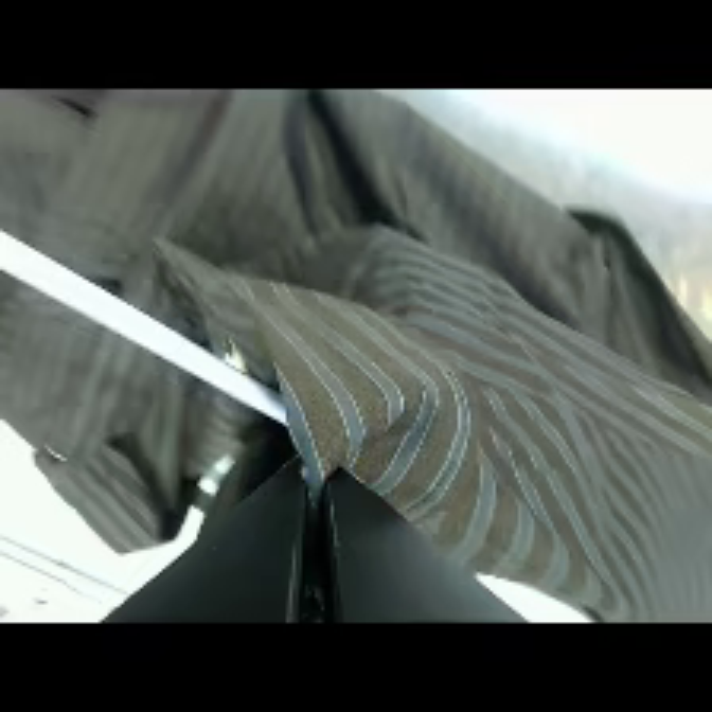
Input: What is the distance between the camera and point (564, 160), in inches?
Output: Roughly 18.8 in.
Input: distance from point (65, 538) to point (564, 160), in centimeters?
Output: Roughly 43.5 cm.
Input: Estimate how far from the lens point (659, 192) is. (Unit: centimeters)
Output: Roughly 47.9 cm.
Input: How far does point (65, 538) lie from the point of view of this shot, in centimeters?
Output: Roughly 53.3 cm.
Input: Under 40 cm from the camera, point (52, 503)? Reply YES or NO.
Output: NO.
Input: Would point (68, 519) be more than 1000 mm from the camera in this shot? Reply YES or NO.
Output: NO.
